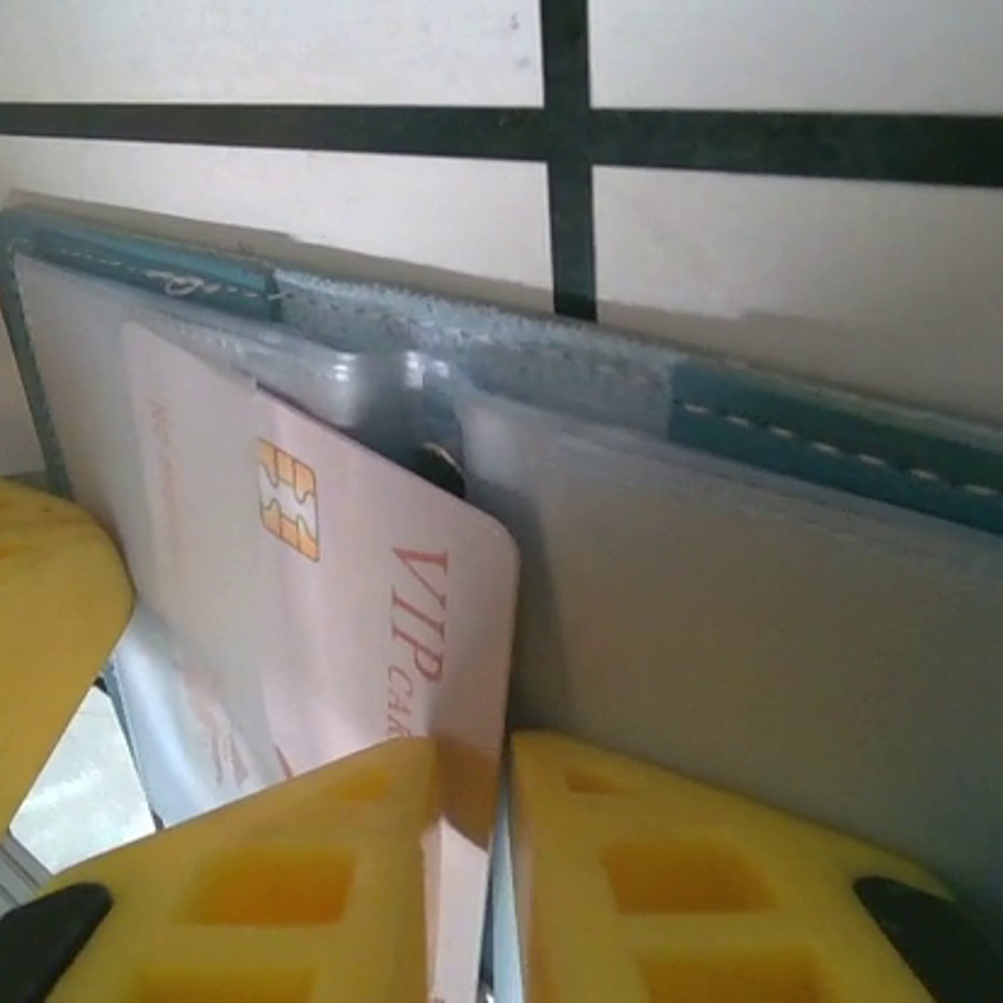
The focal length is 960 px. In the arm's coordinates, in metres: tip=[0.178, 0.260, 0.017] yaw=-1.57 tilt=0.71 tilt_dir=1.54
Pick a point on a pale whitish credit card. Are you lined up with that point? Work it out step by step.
Pale whitish credit card: at (336, 596)
Going straight down, the gripper lands at: (477, 784)
Offset right in the image ≈ -0.016 m
Offset up in the image ≈ 0.016 m
Image right, in the arm's axes = (cos(yaw), sin(yaw)) = (cos(-1.57), sin(-1.57)) = (0.001, -1.000)
Image up, in the arm's axes = (-sin(yaw), cos(yaw)) = (1.000, 0.001)
Move = offset right × image right + offset up × image up = -0.016 × (0.001, -1.000) + 0.016 × (1.000, 0.001) = (0.016, 0.016) m
New position = tip + move = (0.178, 0.260) + (0.016, 0.016) = (0.194, 0.276) m
Length of the move = √(0.016² + 0.016²) = 0.023 m
Lined up (within 0.02 m)? 0.023 ≥ 0.02, so no
